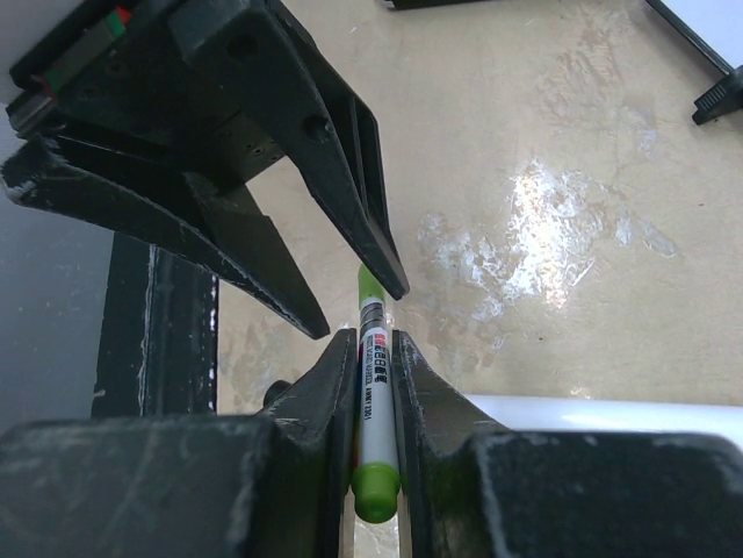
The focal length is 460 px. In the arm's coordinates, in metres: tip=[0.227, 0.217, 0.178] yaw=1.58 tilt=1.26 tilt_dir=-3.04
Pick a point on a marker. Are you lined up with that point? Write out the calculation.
Marker: at (374, 390)
Where the gripper would land if lowered vertically: (376, 341)
Error right in the picture: about 0.008 m
Error up in the picture: about -0.020 m
Picture right, in the arm's axes = (cos(yaw), sin(yaw)) = (cos(1.58), sin(1.58)) = (-0.009, 1.000)
Picture up, in the arm's axes = (-sin(yaw), cos(yaw)) = (-1.000, -0.009)
Move = error right * picture right + error up * picture up = 0.008 * (-0.009, 1.000) + (-0.020) * (-1.000, -0.009) = (0.020, 0.008) m
Goal = tip + move = (0.227, 0.217) + (0.020, 0.008) = (0.247, 0.225) m
Length of the move = sqrt(0.020^2 + 0.008^2) = 0.022 m
Lined up (within 0.02 m)? 0.022 >= 0.02, so no
